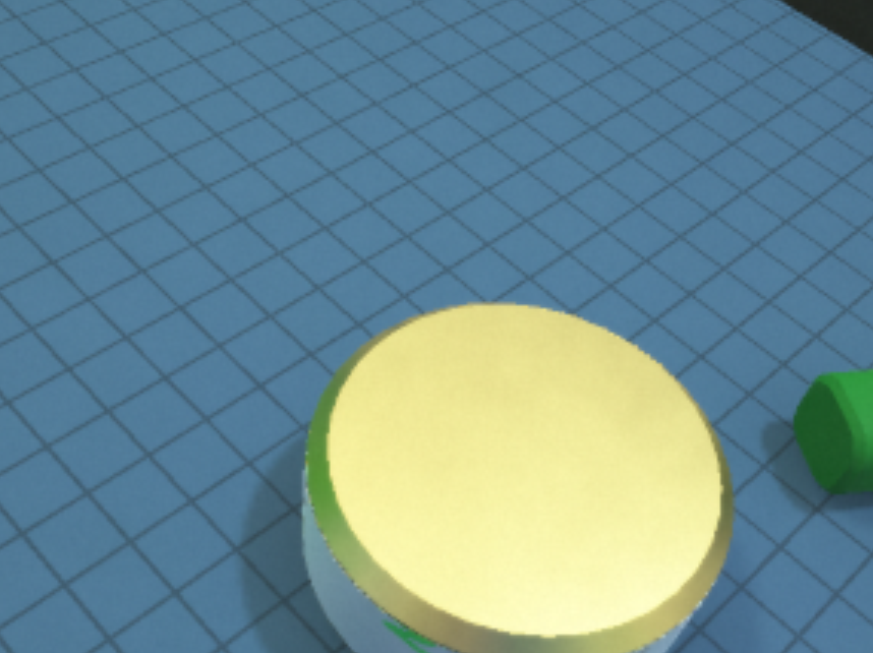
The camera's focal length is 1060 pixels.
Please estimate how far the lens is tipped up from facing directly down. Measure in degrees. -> 42
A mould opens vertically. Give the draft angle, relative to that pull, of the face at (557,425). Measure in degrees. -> 90
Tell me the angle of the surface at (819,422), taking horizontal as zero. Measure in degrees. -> 90
